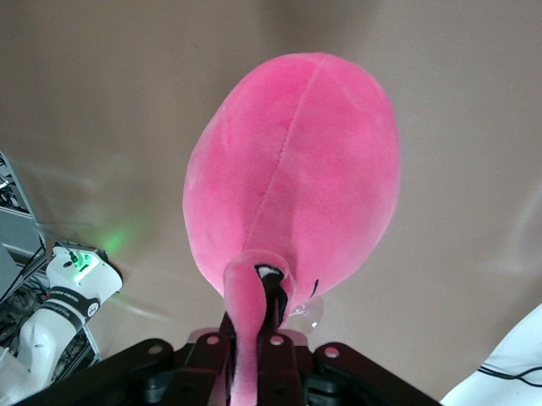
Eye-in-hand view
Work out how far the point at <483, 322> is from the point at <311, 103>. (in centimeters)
70.7 cm
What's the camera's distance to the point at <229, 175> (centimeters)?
18.6 cm
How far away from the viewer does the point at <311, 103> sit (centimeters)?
18.9 cm
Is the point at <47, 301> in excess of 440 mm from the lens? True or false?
True
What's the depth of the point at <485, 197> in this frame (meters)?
0.515 m
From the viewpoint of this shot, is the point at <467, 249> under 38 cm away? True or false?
False
